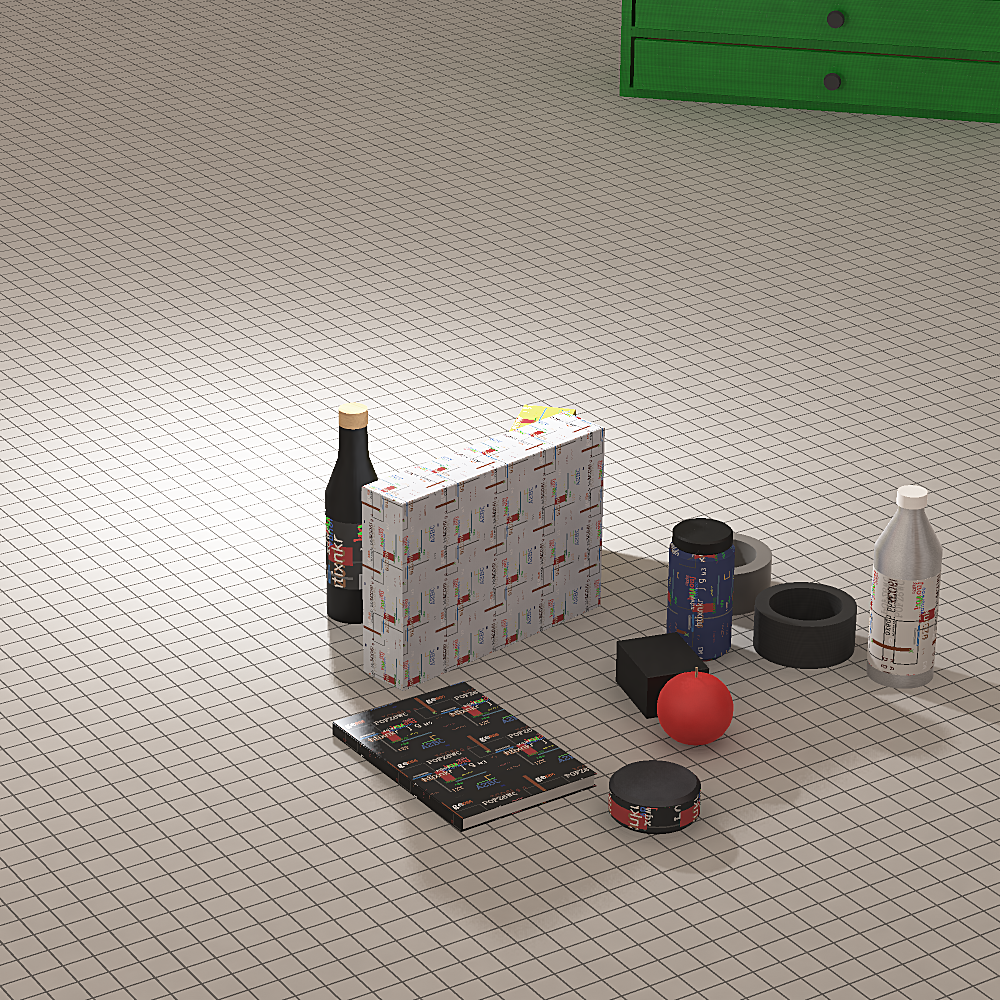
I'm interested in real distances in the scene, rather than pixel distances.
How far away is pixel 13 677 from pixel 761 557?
0.791 m

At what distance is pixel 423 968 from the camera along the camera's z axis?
2641mm

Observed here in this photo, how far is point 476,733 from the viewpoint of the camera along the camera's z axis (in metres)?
2.994

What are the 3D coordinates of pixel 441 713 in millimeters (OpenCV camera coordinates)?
(-57, 208, 3030)

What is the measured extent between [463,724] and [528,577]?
23.1 cm

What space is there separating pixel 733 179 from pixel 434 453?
3.657 feet

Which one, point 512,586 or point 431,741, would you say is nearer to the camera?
point 431,741

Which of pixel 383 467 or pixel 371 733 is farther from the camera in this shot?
pixel 383 467

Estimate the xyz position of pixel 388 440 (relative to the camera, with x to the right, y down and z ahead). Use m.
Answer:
(-0.132, -0.071, 3.684)

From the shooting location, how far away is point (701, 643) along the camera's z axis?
3152 millimetres

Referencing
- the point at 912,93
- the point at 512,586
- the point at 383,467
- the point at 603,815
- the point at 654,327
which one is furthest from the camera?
the point at 912,93

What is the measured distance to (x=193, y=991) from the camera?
8.549 feet

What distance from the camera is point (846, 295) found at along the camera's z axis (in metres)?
4.148

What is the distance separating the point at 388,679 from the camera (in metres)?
3.113

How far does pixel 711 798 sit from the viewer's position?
2.911m

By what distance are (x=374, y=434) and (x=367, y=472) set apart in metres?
0.517

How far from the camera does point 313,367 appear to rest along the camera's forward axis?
3.894 metres

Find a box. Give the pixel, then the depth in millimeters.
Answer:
[653,667], 3053 millimeters
